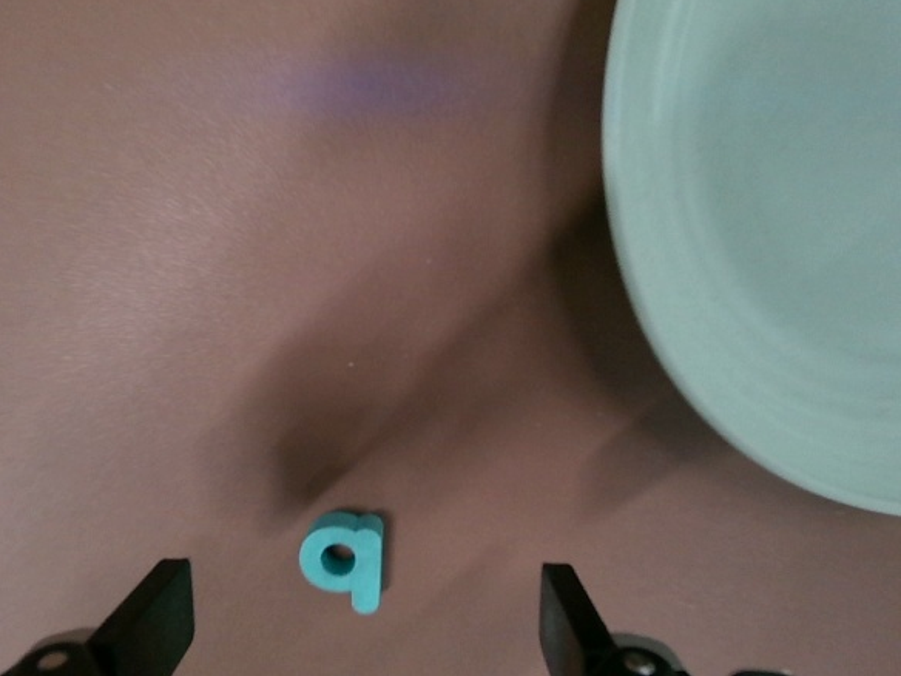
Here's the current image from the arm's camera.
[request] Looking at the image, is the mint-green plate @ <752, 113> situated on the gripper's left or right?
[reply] right
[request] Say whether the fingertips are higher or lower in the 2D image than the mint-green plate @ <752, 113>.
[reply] lower
